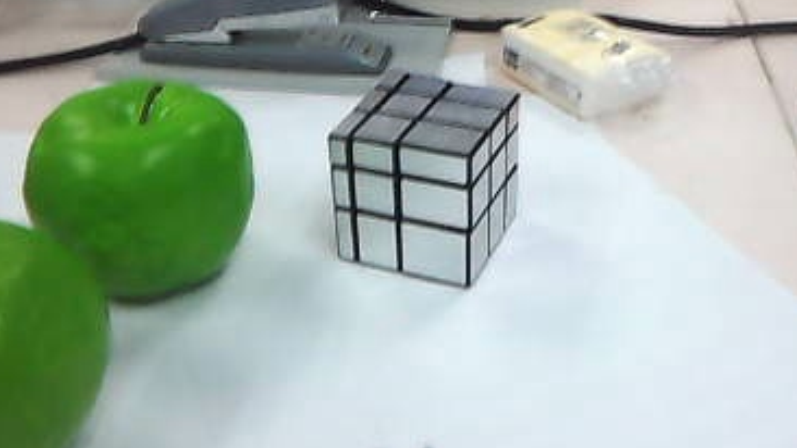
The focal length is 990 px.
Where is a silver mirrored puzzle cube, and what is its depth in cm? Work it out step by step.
Location: (423, 157)
Edges: (404, 273), (440, 78)
Apparent size = √((440 − 404)² + (273 − 78)²) = 198 px
Real size ≈ 7.8 cm
Distance from the camera = focal length × real size / apparent size = 990 × 7.8 / 198 = 39.0 cm
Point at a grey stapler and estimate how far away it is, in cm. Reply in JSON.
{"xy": [273, 20], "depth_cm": 52.9}
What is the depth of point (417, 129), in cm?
36.5
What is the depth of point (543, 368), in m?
0.34
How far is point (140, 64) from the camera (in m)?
0.54
